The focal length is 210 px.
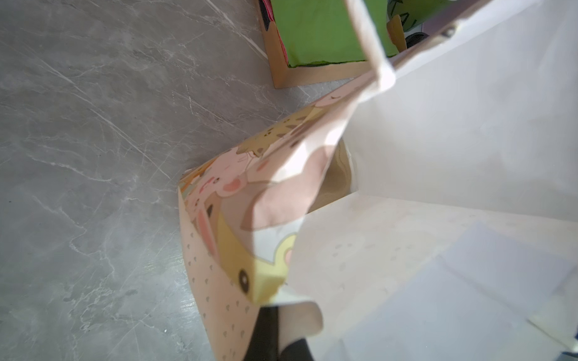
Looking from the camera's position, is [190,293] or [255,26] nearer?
[190,293]

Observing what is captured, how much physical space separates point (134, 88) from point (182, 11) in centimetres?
12.0

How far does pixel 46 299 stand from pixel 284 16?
42.7cm

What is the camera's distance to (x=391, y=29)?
349 millimetres

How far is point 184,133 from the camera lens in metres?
0.278

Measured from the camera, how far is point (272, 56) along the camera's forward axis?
11.76 inches

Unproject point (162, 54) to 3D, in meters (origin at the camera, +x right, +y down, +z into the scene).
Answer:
(-0.170, -0.158, 0.270)

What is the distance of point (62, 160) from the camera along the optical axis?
233 mm

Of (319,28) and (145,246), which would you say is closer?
(145,246)

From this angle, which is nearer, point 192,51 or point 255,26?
point 192,51

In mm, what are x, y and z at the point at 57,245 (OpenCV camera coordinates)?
(-266, 71, 230)

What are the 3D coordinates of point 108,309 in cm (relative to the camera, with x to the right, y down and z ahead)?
(-21.7, 14.5, 24.6)

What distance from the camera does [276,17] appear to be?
0.270 metres

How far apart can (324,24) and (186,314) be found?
417 mm

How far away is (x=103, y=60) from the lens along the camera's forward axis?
0.248 meters

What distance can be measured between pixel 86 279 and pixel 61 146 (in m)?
0.150

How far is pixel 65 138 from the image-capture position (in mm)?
234

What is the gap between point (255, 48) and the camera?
0.313 metres

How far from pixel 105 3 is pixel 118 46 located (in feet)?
0.172

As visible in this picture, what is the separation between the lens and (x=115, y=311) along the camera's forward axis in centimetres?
24.8

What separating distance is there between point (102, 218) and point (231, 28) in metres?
0.294
